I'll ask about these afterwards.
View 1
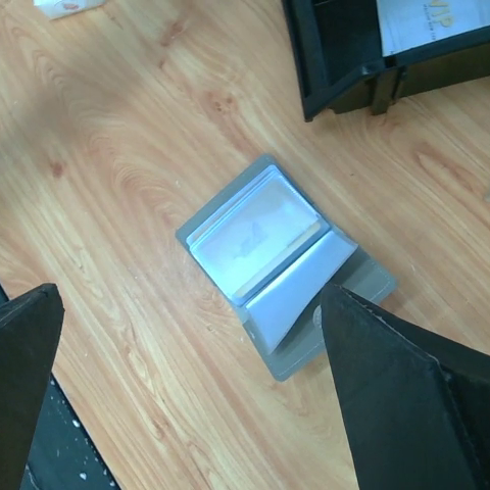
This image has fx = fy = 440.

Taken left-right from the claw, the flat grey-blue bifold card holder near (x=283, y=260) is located 77 millimeters to the right.
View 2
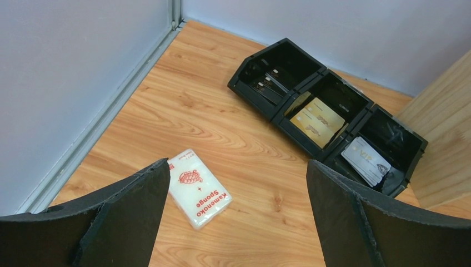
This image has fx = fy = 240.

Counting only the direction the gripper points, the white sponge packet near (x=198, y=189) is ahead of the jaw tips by 83 millimeters.
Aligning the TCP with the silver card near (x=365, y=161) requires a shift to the right.
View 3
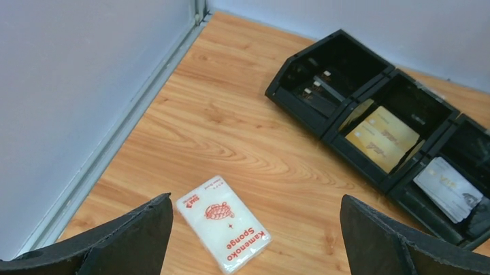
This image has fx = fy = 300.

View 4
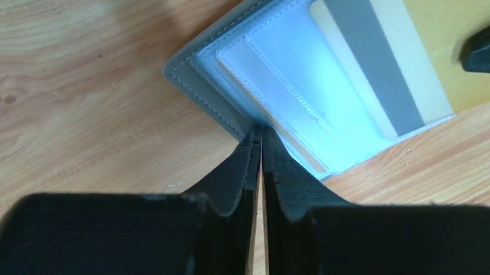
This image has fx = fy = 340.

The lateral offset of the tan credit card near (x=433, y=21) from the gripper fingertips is 60 millimeters to the right.
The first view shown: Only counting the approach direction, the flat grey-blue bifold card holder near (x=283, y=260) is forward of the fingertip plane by 125 millimeters.
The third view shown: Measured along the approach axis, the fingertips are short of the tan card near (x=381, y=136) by 265 millimeters.
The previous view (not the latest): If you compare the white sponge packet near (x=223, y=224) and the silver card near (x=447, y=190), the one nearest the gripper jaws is the white sponge packet.
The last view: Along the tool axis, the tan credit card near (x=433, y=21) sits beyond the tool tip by 12 millimeters.
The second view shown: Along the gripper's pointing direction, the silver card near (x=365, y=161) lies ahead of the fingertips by 181 millimeters.
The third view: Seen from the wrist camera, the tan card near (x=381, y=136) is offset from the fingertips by 204 millimeters to the right.
